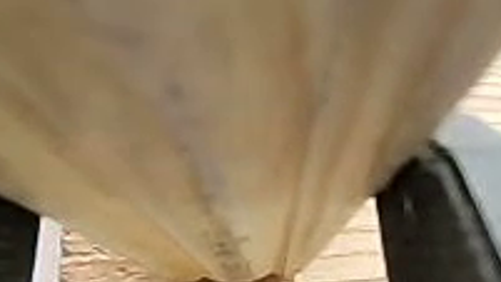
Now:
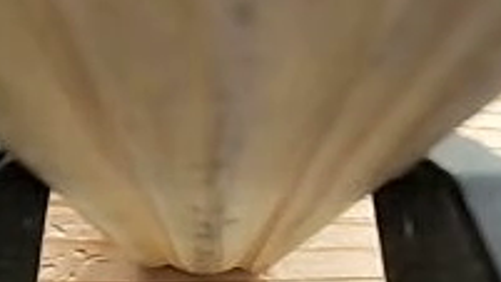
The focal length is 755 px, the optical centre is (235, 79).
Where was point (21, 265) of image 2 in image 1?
on the gripper
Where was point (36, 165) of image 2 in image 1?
on the gripper
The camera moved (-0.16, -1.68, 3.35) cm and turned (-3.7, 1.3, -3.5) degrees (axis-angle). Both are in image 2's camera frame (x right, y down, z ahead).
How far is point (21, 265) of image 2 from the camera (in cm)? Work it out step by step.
In image 1: it moves with the camera, so can't triangulate
Depth ≈ 8.4 cm
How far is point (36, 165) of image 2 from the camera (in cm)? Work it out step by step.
In image 1: it moves with the camera, so can't triangulate
Depth ≈ 7.4 cm
